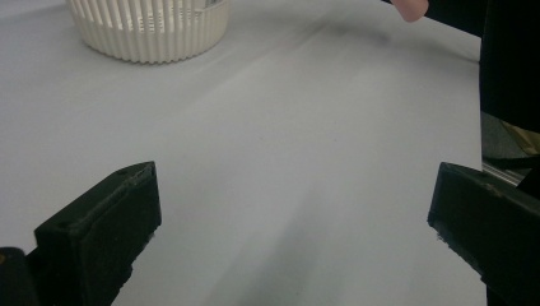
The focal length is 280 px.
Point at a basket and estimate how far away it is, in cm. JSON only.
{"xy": [143, 31], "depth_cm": 22.0}
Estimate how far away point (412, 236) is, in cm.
18.3
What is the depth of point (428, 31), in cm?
44.2
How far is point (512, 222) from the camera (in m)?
0.063
